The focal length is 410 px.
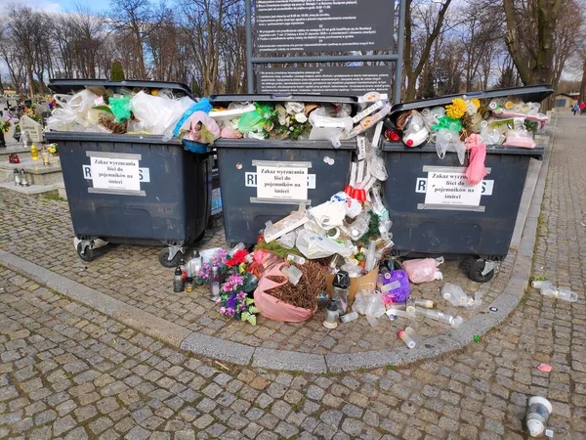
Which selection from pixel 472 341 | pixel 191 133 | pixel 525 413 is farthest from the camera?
pixel 191 133

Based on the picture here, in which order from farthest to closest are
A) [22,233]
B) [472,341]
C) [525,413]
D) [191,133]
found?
[22,233], [191,133], [472,341], [525,413]

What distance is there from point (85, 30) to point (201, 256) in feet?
167

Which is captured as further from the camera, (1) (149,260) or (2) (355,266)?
(1) (149,260)

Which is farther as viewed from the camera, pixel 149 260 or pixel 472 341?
pixel 149 260

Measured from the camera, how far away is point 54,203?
657cm

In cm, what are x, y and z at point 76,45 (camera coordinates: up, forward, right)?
(1856, 4353, -2303)

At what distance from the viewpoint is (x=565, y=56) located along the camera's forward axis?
129ft

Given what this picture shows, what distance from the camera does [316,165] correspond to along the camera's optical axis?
352cm

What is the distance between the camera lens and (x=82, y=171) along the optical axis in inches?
152

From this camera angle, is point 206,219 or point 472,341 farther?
point 206,219

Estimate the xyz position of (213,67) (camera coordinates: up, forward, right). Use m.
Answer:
(9.58, 25.80, -5.02)

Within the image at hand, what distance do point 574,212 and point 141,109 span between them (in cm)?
647

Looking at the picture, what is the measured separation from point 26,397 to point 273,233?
6.50ft

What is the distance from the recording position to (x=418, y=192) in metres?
3.45

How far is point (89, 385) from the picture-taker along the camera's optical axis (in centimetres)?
241

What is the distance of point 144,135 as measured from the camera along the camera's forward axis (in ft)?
11.9

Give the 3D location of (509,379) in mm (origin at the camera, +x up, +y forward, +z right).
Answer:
(-979, 2508, 1327)

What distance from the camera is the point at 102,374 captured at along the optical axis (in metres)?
2.52

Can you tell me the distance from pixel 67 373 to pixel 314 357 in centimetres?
153

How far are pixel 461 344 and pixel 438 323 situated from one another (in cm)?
30

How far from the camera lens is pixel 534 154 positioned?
3.22m

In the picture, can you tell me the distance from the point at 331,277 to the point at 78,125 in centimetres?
275
